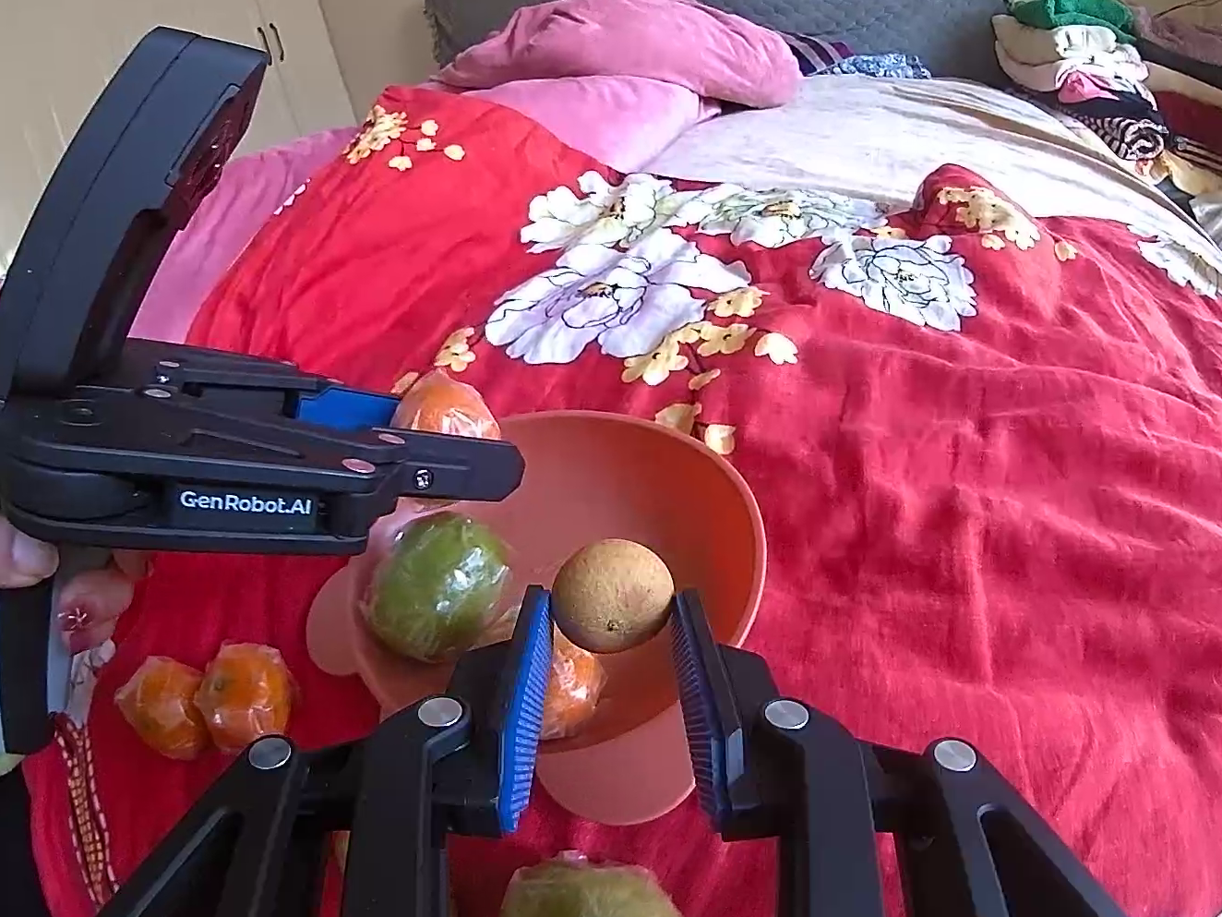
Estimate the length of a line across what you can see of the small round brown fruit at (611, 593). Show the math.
Actual size ~ 2.4 cm
Opposite edges: (597, 541), (628, 649)
Apparent size = sqrt((628 - 597)**2 + (649 - 541)**2) = 112 px
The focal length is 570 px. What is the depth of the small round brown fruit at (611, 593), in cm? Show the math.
Distance from the camera = focal length * actual size / apparent size = 570 * 2.4 / 112 = 12.2 cm
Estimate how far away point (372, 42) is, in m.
1.91
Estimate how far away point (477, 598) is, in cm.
17.7
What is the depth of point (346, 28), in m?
1.87
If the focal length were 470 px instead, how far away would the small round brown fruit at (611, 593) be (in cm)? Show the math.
Distance from the camera = focal length * actual size / apparent size = 470 * 2.4 / 112 = 10.1 cm
